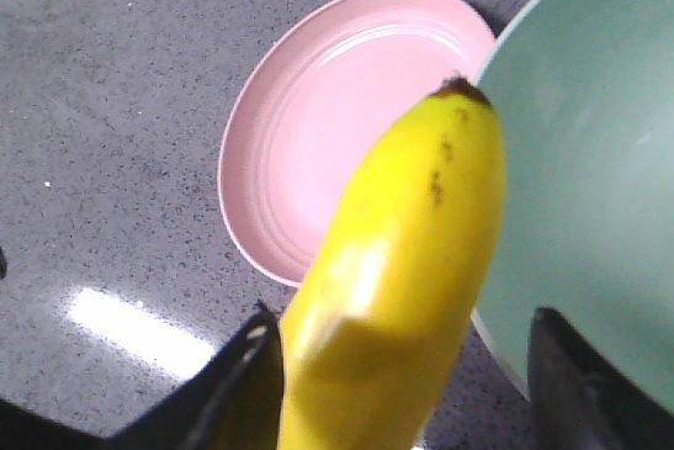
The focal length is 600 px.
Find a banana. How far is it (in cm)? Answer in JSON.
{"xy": [373, 324], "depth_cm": 12.6}
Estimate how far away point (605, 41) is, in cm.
25.4
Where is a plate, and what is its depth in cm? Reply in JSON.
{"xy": [382, 46], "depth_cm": 38.9}
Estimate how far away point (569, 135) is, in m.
0.27
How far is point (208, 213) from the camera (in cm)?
41.9
